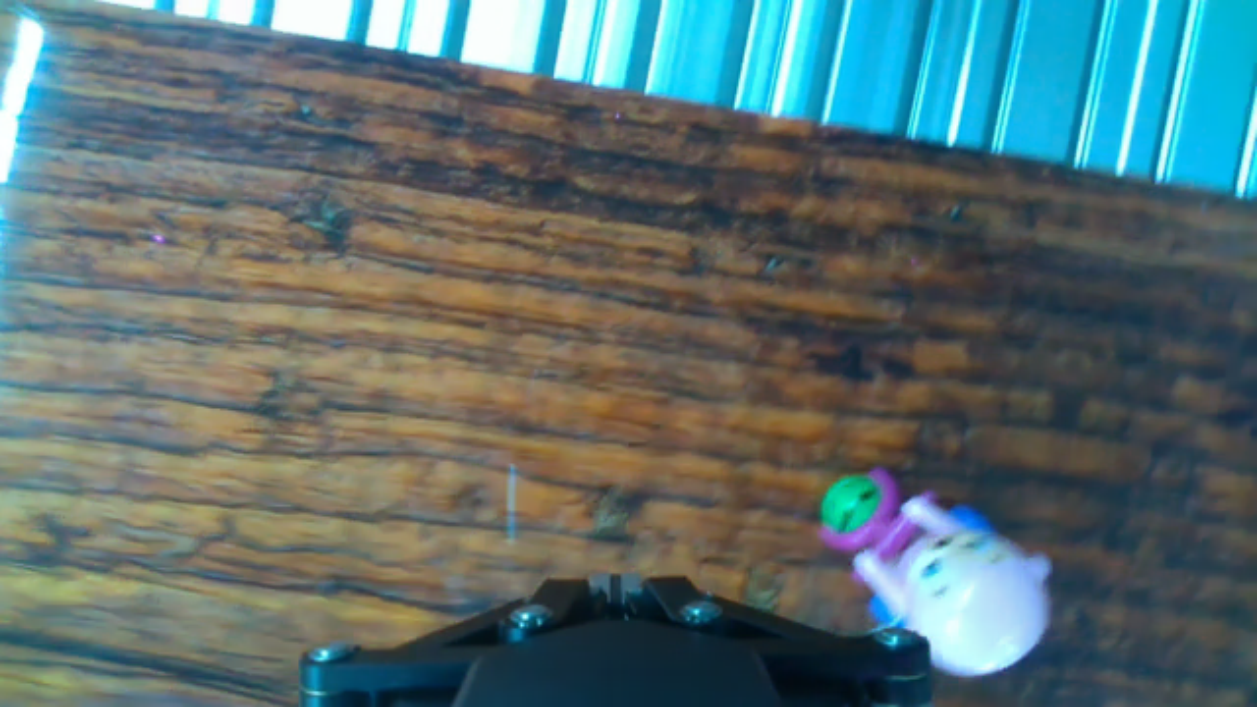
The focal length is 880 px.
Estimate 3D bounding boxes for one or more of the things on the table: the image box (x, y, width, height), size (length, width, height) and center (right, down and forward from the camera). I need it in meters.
1. pink plastic toy: [819, 469, 232, 207], [0.065, 0.052, 0.090], [0.116, 0.079, 0.355] m

